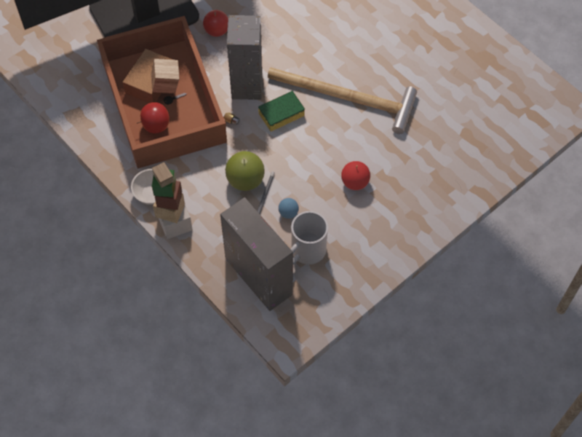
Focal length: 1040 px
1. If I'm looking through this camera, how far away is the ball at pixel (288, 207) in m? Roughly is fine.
2.1 m
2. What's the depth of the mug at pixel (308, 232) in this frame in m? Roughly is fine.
2.1 m
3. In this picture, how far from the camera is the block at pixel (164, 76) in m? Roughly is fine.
2.2 m
